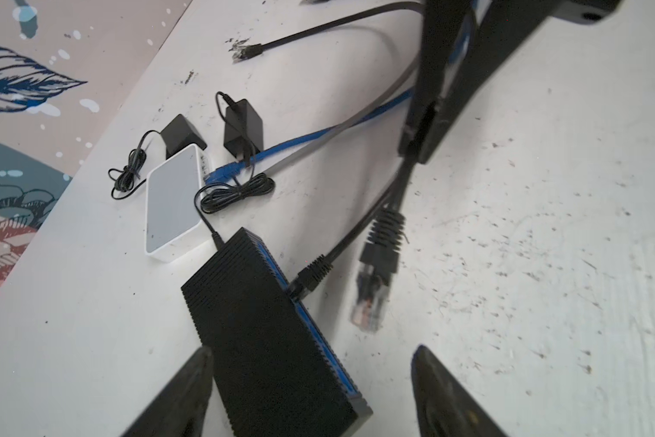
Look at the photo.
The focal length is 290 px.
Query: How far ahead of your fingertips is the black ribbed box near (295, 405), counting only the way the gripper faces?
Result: 0.031 metres
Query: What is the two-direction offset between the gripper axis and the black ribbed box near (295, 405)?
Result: left: 0.006 metres and down: 0.079 metres
